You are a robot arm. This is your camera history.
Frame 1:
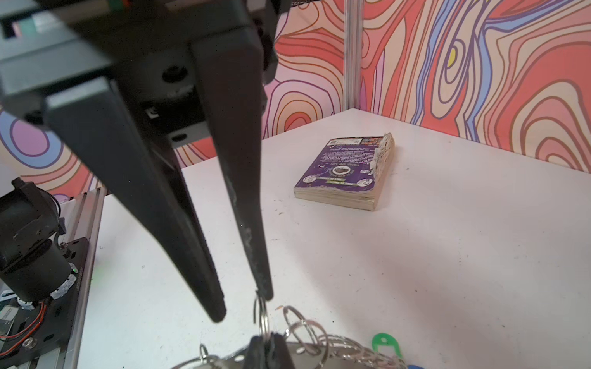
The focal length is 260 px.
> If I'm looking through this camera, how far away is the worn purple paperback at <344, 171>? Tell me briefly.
Close to 0.459 meters.
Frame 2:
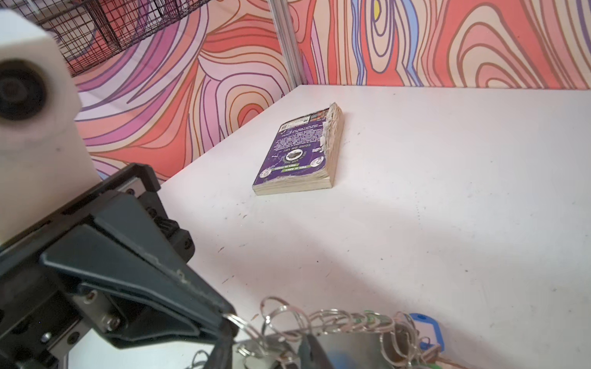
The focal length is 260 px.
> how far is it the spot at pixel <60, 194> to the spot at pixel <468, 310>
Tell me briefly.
~0.295 meters
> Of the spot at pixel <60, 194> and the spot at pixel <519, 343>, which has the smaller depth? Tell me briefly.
Looks like the spot at pixel <60, 194>.
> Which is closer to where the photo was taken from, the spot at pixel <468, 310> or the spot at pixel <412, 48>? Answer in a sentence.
The spot at pixel <468, 310> is closer to the camera.
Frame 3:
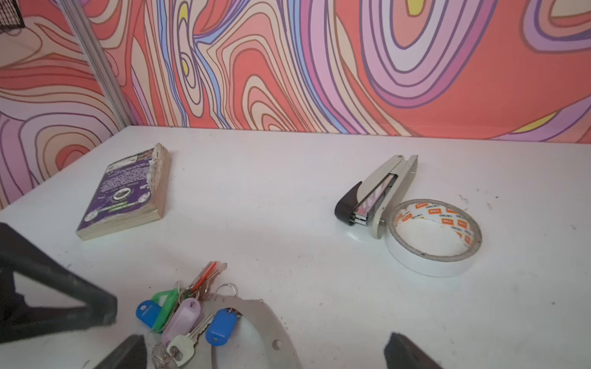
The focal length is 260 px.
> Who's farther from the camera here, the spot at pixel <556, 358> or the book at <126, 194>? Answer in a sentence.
The book at <126, 194>, it's more distant.
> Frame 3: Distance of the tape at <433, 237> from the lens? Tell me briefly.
Approximately 0.329 meters.
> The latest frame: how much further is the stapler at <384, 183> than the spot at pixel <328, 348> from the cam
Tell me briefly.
Estimated 0.137 meters.
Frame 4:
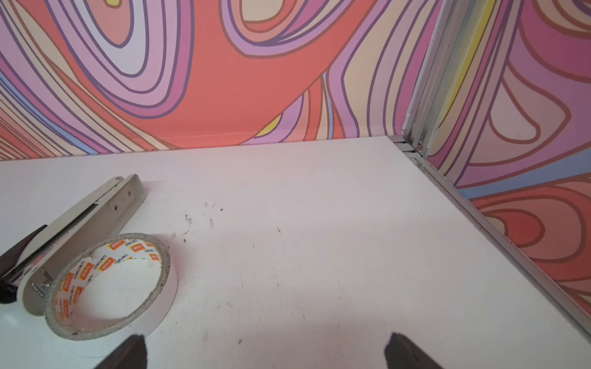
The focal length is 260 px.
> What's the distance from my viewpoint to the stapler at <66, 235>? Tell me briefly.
Close to 0.196 meters.
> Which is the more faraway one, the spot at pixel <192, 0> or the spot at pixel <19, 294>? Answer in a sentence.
It would be the spot at pixel <192, 0>.
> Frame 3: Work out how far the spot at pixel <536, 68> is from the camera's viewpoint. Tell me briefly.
Close to 0.445 meters.
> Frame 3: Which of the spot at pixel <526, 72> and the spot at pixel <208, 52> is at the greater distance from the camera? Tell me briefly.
The spot at pixel <208, 52>.
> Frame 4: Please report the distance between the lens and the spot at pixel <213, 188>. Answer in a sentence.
I'd estimate 0.320 meters.
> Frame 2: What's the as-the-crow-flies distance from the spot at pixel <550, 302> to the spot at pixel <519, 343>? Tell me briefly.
0.043 meters or so.
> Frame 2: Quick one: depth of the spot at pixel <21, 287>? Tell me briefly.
Depth: 0.088 meters.
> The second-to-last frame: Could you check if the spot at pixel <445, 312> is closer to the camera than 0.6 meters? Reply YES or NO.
YES
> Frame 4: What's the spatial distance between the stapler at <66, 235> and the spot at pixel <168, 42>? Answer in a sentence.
I get 0.273 meters.
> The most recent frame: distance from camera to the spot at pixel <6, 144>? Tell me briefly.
0.366 meters.
